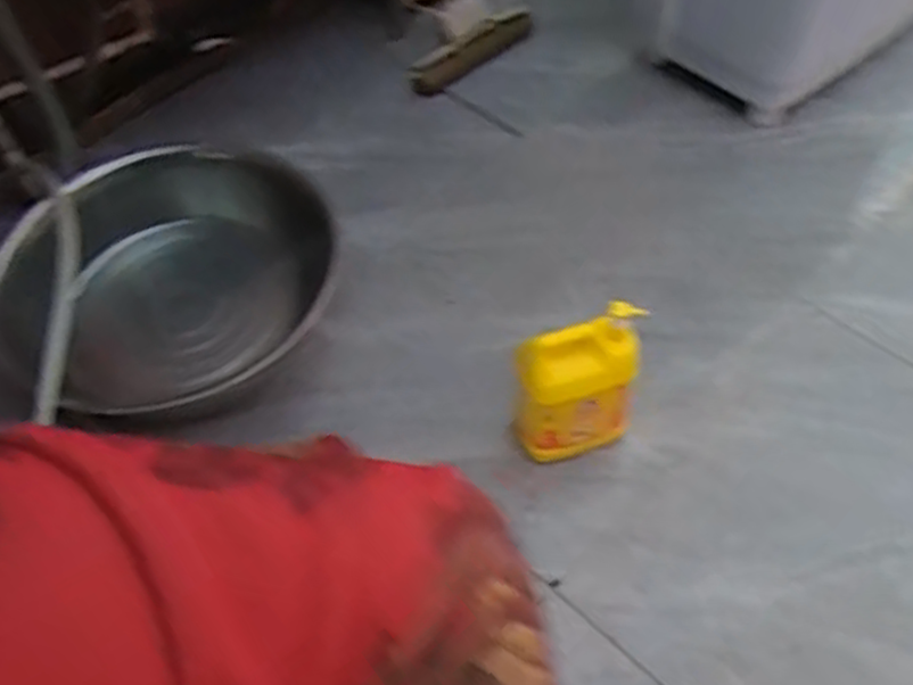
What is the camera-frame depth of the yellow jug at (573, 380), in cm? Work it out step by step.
Edge pixels: (612, 300), (612, 442)
True size parallel to the image plane ≈ 23.6 cm
Apparent size = 442 − 300 = 142 px
Focal length ≈ 840 px
Distance = focal length × true size / apparent size = 840 × 23.6 / 142 = 139.6 cm
